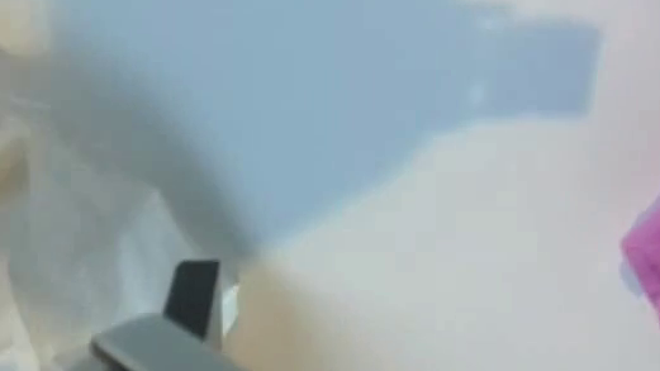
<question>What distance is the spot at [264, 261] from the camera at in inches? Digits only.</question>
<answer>12.5</answer>
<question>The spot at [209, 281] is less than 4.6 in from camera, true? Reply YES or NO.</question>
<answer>NO.</answer>
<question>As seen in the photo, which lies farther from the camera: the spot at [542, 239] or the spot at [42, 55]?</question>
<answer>spot at [542, 239]</answer>
